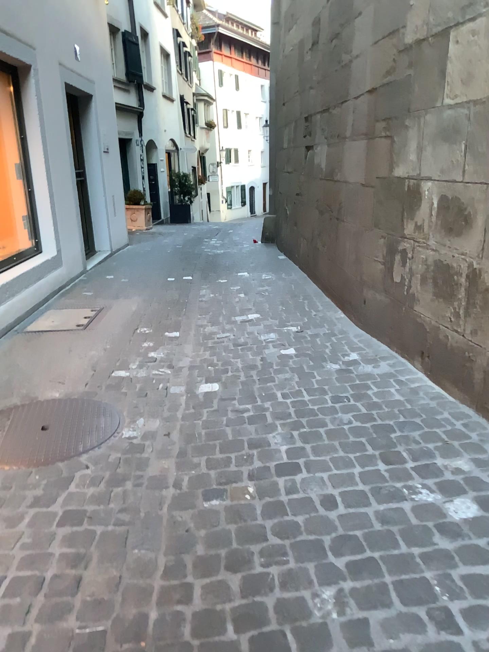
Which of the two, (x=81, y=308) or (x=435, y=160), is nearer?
(x=435, y=160)

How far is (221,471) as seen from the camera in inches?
86.4

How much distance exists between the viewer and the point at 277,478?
210cm

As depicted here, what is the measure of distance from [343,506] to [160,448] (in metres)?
0.88

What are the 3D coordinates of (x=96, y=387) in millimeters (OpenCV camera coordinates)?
(-830, 387, 3086)

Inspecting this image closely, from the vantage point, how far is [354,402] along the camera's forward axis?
106 inches

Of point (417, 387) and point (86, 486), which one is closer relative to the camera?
point (86, 486)

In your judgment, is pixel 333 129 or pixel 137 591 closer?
pixel 137 591

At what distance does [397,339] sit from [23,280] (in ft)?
9.81

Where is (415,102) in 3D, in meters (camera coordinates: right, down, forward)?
(0.92, -1.17, 2.93)

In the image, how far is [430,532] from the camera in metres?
1.75

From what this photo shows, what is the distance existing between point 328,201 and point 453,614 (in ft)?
12.4

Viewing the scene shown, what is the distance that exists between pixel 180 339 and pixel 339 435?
1.74 metres

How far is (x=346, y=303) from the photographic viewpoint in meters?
4.25

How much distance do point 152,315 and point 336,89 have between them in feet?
7.72

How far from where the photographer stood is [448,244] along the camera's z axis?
105 inches

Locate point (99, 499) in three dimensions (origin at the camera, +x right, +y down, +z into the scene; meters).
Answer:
(-0.54, 0.68, 2.04)

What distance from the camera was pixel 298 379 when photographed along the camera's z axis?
3012 mm

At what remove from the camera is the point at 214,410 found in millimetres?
2742

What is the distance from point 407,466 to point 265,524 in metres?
0.63

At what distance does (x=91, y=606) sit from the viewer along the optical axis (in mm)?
1556

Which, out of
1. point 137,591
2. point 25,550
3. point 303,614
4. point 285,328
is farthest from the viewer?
point 285,328

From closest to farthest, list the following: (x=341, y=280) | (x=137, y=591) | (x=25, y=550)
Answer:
(x=137, y=591), (x=25, y=550), (x=341, y=280)
